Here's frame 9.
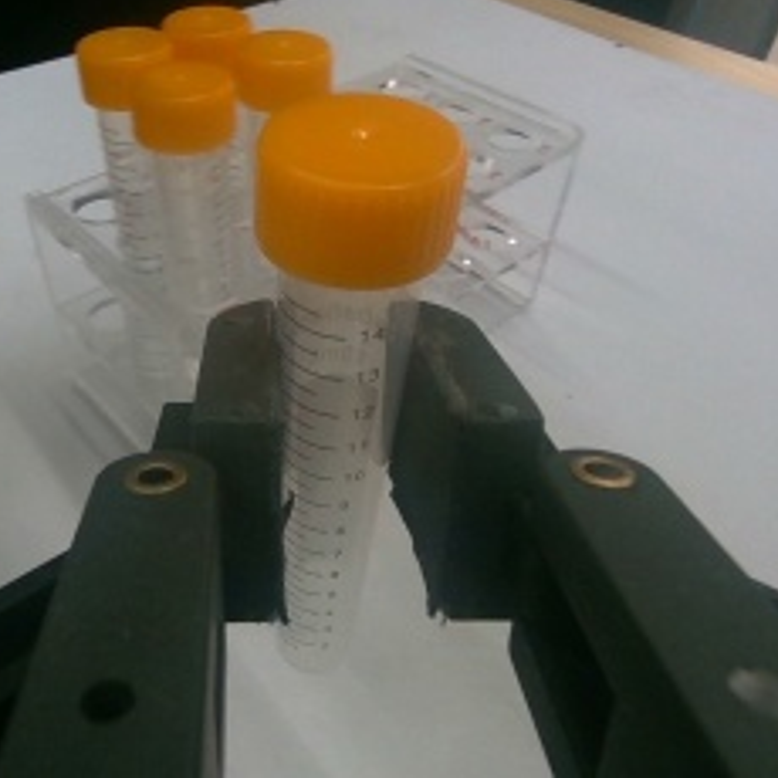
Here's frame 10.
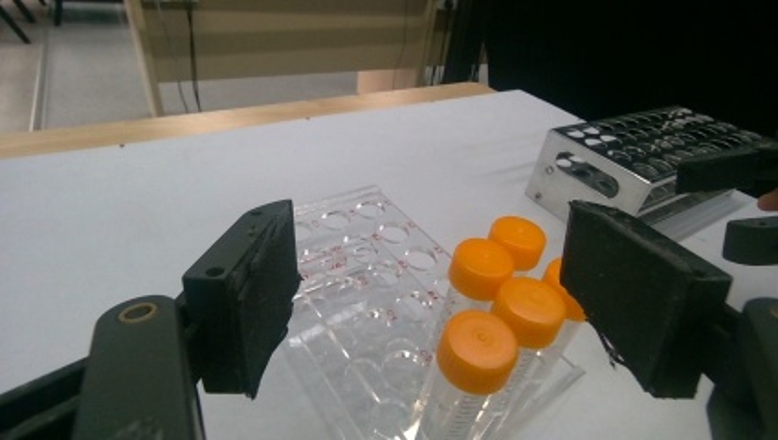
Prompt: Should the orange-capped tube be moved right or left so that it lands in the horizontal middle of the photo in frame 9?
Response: Right.

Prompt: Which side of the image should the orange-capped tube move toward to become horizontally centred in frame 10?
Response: Left.

